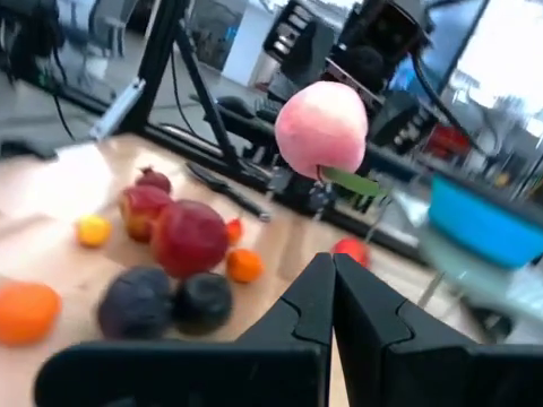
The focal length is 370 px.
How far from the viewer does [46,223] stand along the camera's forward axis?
0.394 meters

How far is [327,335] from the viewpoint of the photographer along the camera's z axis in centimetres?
6.1

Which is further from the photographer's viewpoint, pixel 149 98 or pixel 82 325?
pixel 149 98

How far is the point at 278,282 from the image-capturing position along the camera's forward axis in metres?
0.476

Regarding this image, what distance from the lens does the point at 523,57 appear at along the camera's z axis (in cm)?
367.7

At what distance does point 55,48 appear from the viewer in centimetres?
77.5

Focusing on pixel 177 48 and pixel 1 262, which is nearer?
pixel 1 262

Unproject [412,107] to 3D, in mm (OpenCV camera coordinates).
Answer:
(132, -90, 337)

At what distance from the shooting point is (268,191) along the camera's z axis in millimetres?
746

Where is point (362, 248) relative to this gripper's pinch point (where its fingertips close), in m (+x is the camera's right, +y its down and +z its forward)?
(0.121, 0.049, 0.448)

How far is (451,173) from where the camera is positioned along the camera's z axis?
441 mm

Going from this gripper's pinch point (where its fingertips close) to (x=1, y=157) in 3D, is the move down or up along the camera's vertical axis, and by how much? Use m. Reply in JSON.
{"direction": "up", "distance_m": 0.075}

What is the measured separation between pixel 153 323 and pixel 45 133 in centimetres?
44.4

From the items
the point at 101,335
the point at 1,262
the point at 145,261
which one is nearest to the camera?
the point at 101,335

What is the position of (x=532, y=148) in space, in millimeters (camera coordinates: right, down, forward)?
(2879, -606, 3844)

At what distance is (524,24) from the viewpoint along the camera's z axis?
3.611 meters

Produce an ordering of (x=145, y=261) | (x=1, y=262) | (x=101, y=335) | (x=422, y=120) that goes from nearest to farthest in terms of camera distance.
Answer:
(x=101, y=335) < (x=1, y=262) < (x=422, y=120) < (x=145, y=261)

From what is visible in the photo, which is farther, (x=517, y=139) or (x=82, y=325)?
(x=517, y=139)

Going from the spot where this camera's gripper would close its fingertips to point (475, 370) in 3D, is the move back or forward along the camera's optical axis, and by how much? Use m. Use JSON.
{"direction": "back", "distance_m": 0.074}

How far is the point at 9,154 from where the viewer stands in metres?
0.491

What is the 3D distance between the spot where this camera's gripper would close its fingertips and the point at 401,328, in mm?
47

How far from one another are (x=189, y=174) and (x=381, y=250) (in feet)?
1.360

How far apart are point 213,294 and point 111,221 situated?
19.1 cm

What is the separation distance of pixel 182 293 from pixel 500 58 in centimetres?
454.4

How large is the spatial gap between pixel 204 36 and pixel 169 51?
417.9 cm

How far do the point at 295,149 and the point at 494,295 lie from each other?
25.2 centimetres

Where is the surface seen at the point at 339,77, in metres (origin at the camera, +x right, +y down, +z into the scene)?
(0.066, -0.120, 0.348)
